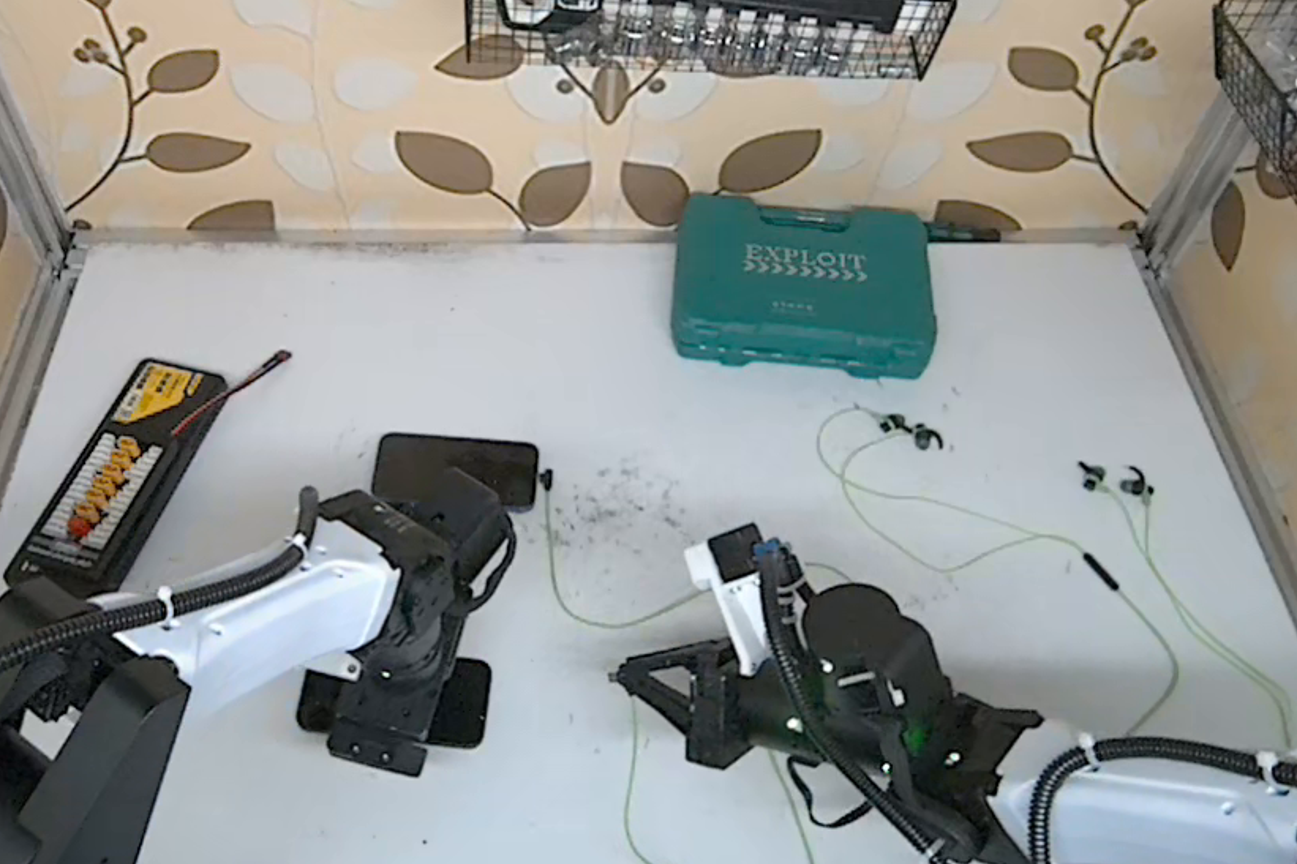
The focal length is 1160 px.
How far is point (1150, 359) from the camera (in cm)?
114.3
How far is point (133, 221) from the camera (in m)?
1.269
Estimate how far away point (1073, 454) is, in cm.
107.0
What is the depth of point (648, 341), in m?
1.147
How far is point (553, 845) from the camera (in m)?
0.848
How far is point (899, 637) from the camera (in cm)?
65.8
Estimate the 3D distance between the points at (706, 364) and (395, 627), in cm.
54.0
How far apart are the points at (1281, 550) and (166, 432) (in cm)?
100.8
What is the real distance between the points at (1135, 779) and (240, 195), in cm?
98.1
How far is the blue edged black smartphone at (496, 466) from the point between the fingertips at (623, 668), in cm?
28.6
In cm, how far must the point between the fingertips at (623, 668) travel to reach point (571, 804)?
12.5
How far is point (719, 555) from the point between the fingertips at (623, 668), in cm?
12.6
